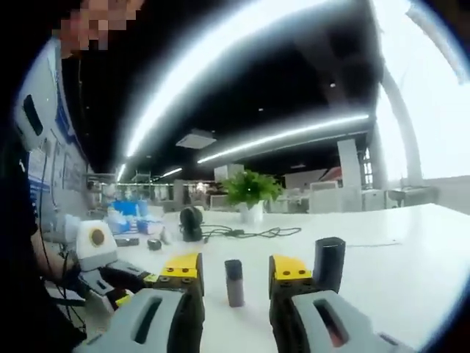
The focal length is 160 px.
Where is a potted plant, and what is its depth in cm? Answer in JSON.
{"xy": [248, 187], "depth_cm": 87.1}
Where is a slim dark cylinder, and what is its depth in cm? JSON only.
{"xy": [233, 272], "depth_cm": 19.2}
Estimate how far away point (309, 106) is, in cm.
274.2
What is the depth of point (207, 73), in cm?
185.5
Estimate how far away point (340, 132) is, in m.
3.700
